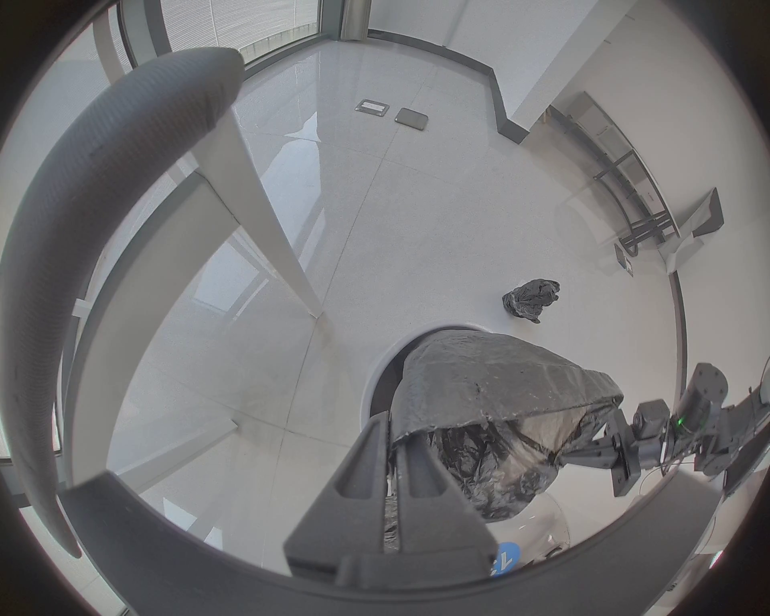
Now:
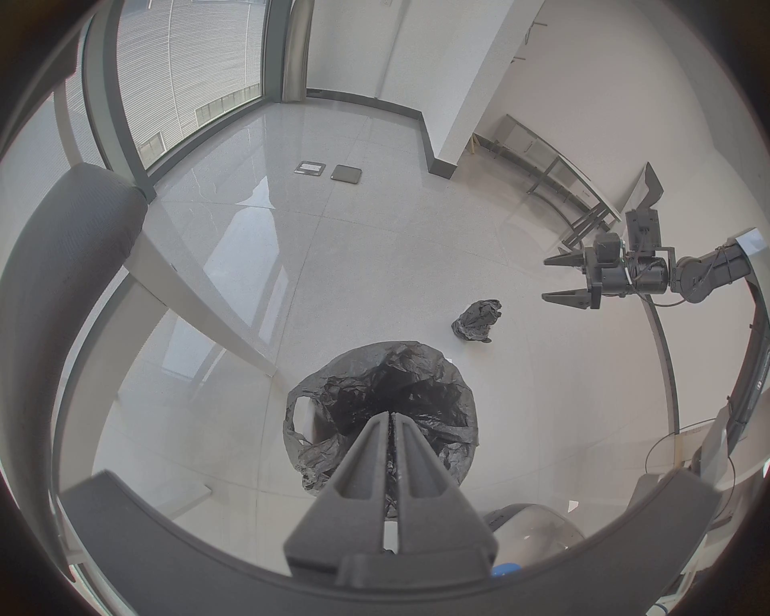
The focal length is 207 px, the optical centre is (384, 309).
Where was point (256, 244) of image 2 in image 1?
[310, 179]
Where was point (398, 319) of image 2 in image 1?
[452, 279]
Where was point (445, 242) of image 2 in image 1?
[508, 209]
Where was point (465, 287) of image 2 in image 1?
[521, 261]
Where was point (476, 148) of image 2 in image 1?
[548, 118]
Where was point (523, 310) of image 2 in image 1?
[571, 298]
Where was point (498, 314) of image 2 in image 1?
[555, 297]
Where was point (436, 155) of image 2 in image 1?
[508, 117]
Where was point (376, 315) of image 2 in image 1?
[431, 270]
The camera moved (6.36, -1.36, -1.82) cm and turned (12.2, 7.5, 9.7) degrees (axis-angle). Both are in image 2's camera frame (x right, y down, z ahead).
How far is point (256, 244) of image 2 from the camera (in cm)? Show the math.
In image 1: (310, 179)
Lens distortion: too large to triangulate
Depth: about 55.8 cm
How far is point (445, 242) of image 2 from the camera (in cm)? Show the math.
In image 1: (508, 209)
Lens distortion: too large to triangulate
Depth: about 77.5 cm
